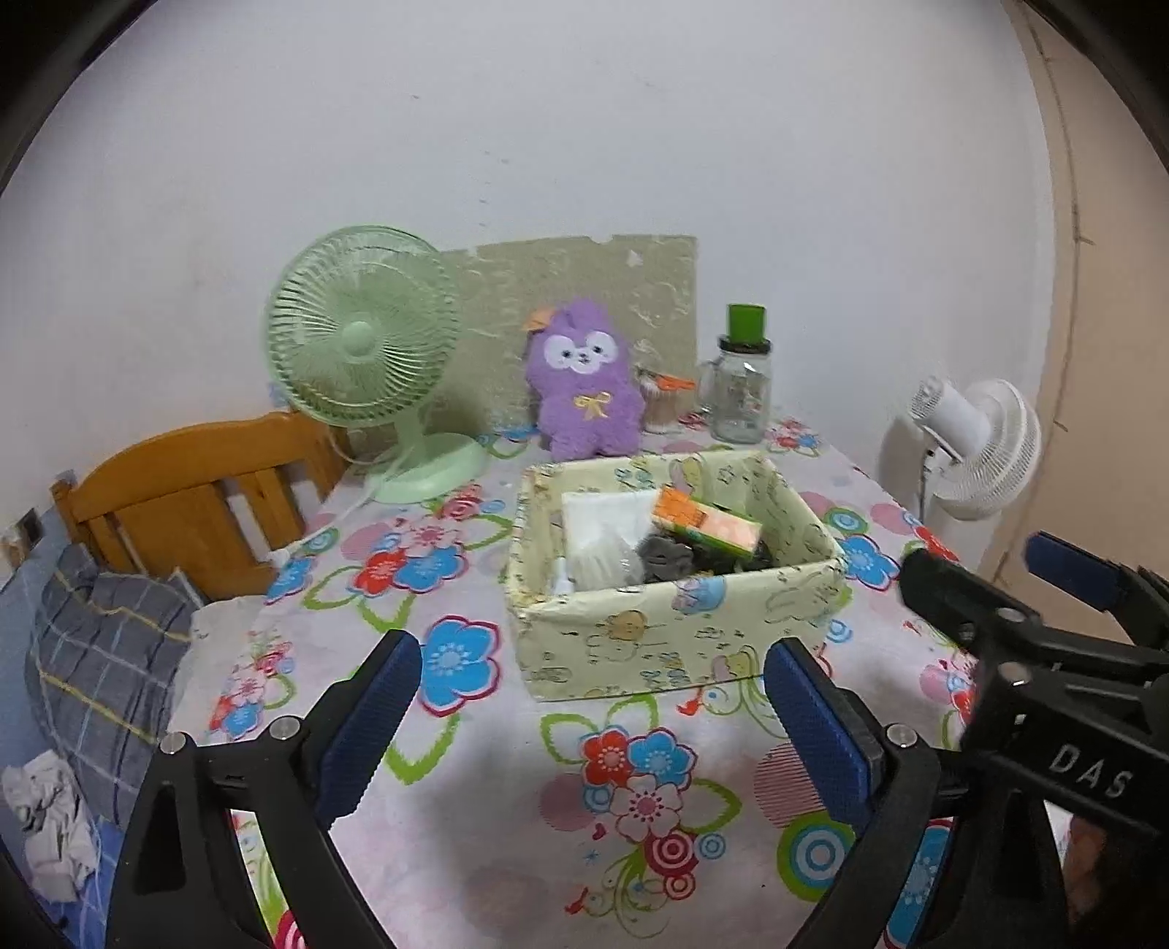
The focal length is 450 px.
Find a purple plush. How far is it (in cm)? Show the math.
Location: (578, 363)
Edge pixels: (538, 392), (630, 370)
Apparent span = √((630 − 538)² + (392 − 370)²) = 95 px
Real span ≈ 12.3 cm
Depth = focal length × real span ÷ apparent span = 450 × 12.3 ÷ 95 = 58.3 cm
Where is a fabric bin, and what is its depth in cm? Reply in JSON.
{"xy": [695, 631], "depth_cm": 24.0}
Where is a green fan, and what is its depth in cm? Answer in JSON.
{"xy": [363, 314], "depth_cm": 36.1}
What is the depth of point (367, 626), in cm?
34.5
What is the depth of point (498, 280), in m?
0.569
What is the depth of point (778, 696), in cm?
10.5
